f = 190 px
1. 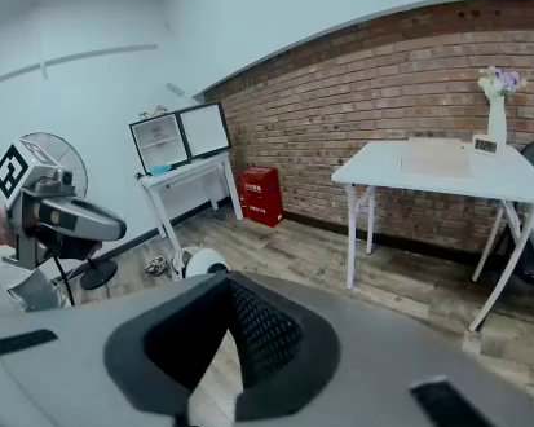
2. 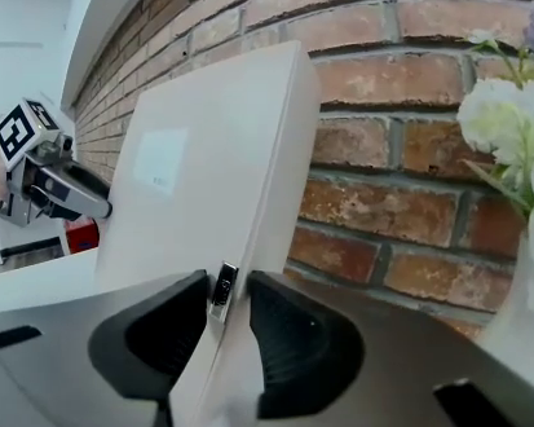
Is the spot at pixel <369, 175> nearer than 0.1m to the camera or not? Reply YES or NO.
NO
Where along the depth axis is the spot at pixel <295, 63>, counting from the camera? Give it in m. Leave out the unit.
0.11
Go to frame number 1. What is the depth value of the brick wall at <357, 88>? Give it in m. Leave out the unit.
1.03
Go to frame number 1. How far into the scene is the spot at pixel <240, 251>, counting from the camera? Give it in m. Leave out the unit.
1.73
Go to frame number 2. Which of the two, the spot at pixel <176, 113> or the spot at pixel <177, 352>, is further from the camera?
spot at pixel <176, 113>
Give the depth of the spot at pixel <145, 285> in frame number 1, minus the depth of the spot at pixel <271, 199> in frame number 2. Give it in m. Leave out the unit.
1.35
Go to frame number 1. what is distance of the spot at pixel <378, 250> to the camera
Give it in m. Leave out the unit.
1.43
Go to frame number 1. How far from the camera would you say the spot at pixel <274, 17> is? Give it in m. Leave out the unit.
0.91
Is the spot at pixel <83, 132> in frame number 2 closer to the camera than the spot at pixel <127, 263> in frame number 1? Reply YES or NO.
YES
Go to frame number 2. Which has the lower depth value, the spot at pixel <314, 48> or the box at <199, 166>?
box at <199, 166>
